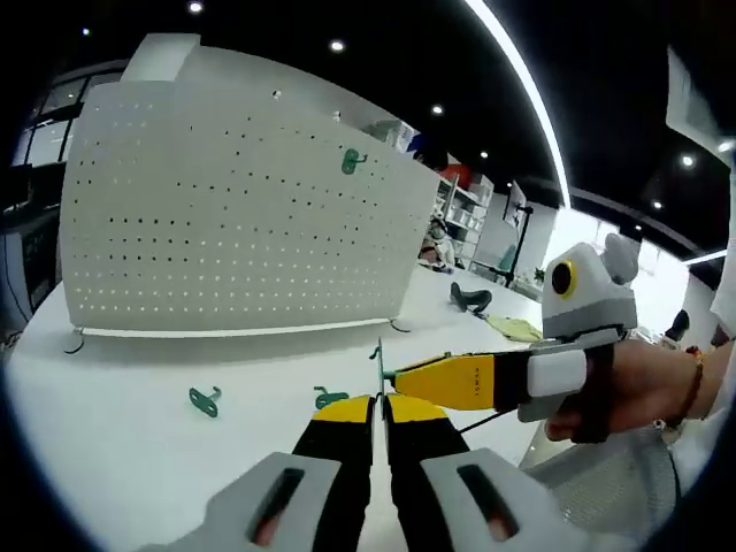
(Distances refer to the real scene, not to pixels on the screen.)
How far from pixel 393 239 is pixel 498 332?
492mm

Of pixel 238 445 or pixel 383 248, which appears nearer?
pixel 238 445

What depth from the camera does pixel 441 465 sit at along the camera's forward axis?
49 mm

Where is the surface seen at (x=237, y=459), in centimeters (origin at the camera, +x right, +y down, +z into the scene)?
(-13.2, 17.3, 16.1)

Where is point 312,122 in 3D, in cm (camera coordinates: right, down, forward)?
(-9.2, -23.8, 30.0)

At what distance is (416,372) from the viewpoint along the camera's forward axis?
4.03 inches

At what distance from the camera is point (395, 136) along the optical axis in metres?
2.552

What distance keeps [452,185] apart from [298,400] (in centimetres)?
381.0

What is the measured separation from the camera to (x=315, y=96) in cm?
223.9

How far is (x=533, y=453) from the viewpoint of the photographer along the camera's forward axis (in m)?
0.232

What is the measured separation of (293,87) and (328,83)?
48.8 centimetres

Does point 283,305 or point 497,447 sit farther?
point 283,305

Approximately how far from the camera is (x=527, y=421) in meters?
0.095

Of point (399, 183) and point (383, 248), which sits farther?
point (383, 248)

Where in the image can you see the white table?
(138, 426)

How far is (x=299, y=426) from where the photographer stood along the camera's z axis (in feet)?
0.765

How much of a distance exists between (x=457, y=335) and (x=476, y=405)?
560 mm

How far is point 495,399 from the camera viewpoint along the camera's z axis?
0.298 feet
